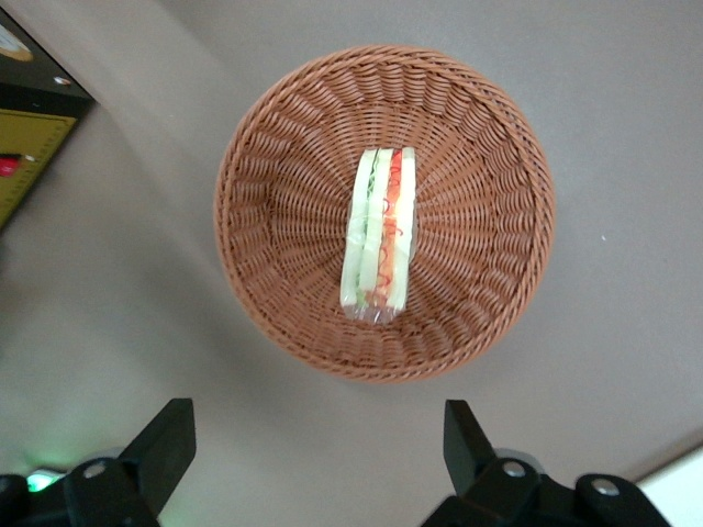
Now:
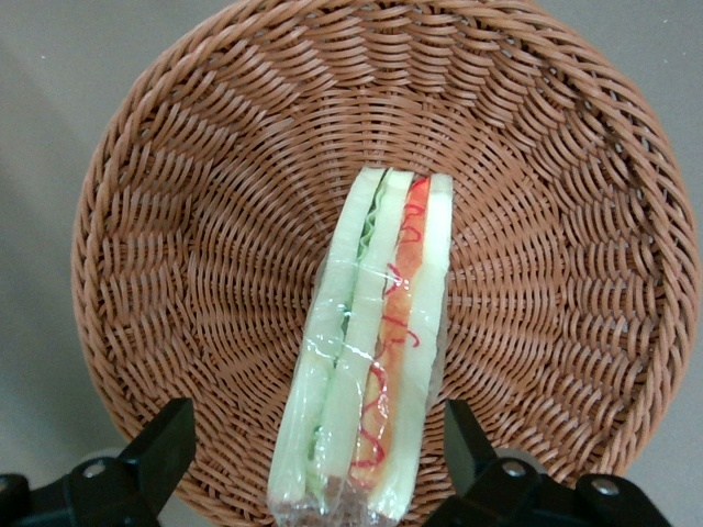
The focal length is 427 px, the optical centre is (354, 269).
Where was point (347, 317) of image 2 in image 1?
[366, 225]
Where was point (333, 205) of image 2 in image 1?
[351, 174]
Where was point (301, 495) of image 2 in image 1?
[355, 301]
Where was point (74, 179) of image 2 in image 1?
[197, 183]
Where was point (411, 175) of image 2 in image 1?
[392, 150]
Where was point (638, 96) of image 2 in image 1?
[501, 91]
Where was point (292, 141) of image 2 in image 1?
[322, 141]
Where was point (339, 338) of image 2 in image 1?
[363, 235]
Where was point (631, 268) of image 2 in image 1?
[518, 182]
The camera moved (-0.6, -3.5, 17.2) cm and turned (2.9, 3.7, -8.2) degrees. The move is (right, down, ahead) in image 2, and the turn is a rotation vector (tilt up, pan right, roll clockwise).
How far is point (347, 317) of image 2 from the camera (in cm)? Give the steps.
Match in image 1: (366, 225)
Lens distortion: small
With the camera's turn undone = (366, 225) rotated by (-2.9, -3.7, 8.2) degrees = (343, 247)
Parallax in y = 247 - 317 = -70 px
Pixels from centre = 247 - 269 = -22 px
Depth = (focal length * move down - pixels from centre * move ahead) / parallax = (427 * (-3.5) - (-22) * 17.2) / (-70) = (-1494.5 - (-378.4)) / (-70) = -1116.1 / (-70) = 15.9 cm
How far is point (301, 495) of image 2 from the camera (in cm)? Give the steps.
Match in image 1: (355, 301)
Lens distortion: small
With the camera's turn undone = (355, 301) rotated by (-2.9, -3.7, 8.2) degrees = (321, 321)
Parallax in y = 321 - 495 = -174 px
Pixels from centre = 321 - 269 = 52 px
Depth = (focal length * move down - pixels from centre * move ahead) / parallax = (427 * (-3.5) - 52 * 17.2) / (-174) = (-1494.5 - 894.4) / (-174) = -2388.9 / (-174) = 13.7 cm
